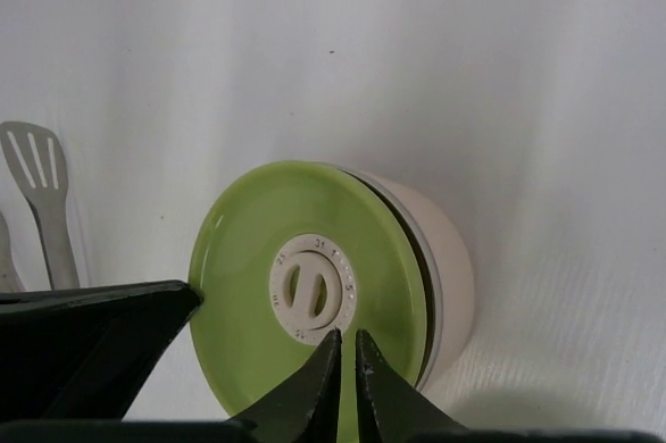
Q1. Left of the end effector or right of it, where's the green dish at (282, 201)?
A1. left

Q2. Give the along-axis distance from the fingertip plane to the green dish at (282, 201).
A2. 5.5 cm

